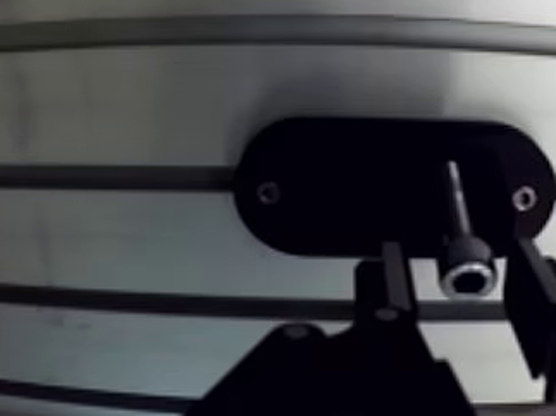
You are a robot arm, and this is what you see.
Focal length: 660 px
Q: Is it the case that pixel 35,404 is closer to the camera than pixel 26,9?
A: No.
Q: Estimate the distance between the camera and pixel 531,258. (Unit: cm)
A: 15.8 cm.
Q: Is pixel 100,382 more in the foreground than pixel 121,124?
A: No.
Q: Distance of pixel 133,105 from the lens? (Unit: cm)
A: 21.2 cm.
Q: Guess how far pixel 159,205 is from the lens. (Unit: cm)
A: 22.6 cm.
